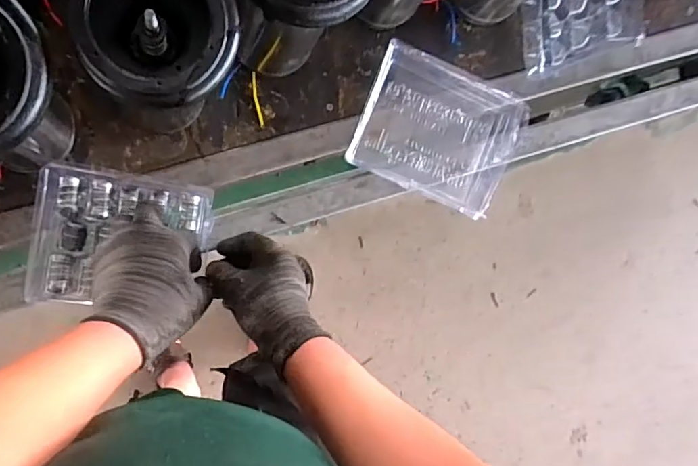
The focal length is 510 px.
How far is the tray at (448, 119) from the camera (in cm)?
58.2
